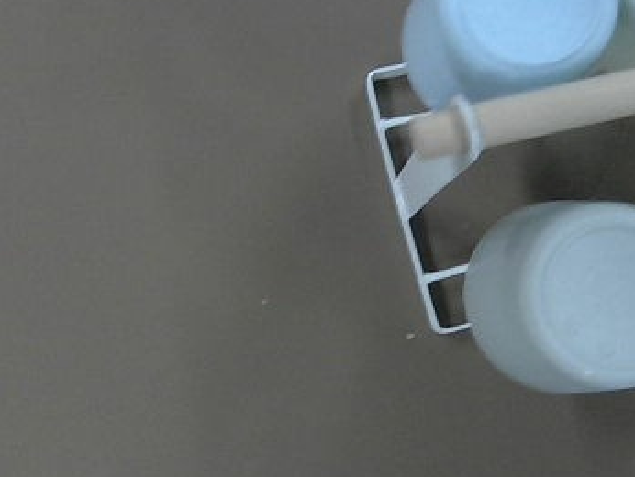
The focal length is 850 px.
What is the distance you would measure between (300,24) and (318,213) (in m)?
0.09

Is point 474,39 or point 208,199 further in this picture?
point 208,199

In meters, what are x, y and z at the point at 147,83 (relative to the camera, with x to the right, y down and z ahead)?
(-0.076, -0.070, 0.389)

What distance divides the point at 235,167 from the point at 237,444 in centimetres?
12.2

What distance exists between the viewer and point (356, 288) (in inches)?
14.98

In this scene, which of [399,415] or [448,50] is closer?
[448,50]

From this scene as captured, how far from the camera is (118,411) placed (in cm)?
38.0

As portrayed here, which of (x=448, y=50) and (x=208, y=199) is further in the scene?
(x=208, y=199)

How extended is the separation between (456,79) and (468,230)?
0.12 m

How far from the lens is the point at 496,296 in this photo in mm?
274

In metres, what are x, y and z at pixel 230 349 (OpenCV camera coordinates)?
(-0.038, 0.049, 0.380)

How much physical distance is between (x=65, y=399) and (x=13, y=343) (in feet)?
0.11

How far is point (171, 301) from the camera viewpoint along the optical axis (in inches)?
15.05

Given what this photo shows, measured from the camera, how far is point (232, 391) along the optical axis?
379 millimetres

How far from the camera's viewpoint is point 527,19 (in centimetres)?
26.2

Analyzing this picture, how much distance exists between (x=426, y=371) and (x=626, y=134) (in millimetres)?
141

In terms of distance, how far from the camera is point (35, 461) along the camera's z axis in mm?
380

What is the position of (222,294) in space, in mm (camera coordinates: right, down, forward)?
(-41, 25, 382)

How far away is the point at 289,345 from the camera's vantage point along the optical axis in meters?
0.38

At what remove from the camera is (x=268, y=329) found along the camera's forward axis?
38.0 centimetres

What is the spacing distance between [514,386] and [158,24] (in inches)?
8.97
